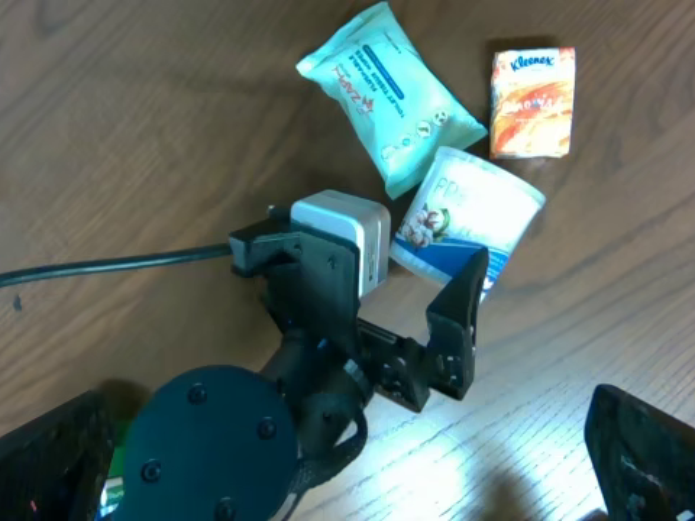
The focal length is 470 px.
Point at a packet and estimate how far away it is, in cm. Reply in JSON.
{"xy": [535, 73], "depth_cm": 32.3}
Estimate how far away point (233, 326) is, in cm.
40.9
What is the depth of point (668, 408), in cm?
34.2
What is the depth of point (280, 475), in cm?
14.8
